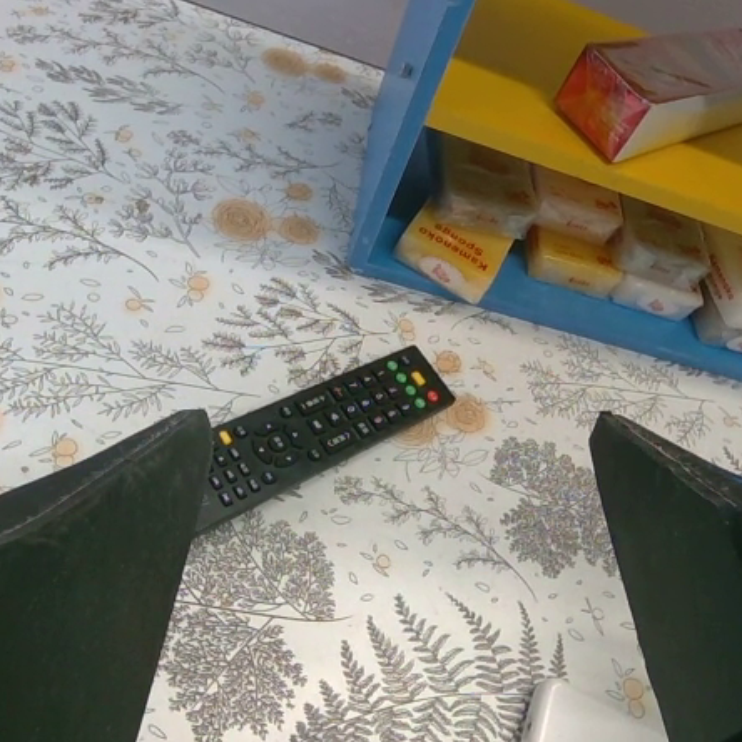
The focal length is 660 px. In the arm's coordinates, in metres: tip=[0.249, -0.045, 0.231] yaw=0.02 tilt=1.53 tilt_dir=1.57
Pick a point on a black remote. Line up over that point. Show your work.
Black remote: at (284, 443)
Where the gripper would land: (249, 645)
Offset right in the image ≈ 0.001 m
Offset up in the image ≈ 0.095 m
Image right, in the arm's axes = (cos(yaw), sin(yaw)) = (cos(0.02), sin(0.02)) = (1.000, 0.020)
Image up, in the arm's axes = (-sin(yaw), cos(yaw)) = (-0.020, 1.000)
Move = offset right × image right + offset up × image up = 0.001 × (1.000, 0.020) + 0.095 × (-0.020, 1.000) = (-0.001, 0.095) m
Goal = tip + move = (0.249, -0.045) + (-0.001, 0.095) = (0.248, 0.050) m
Length of the move = √((-0.001)² + 0.095²) = 0.095 m
Lined up before moving (within 0.02 m)? 0.095 ≥ 0.02, so no
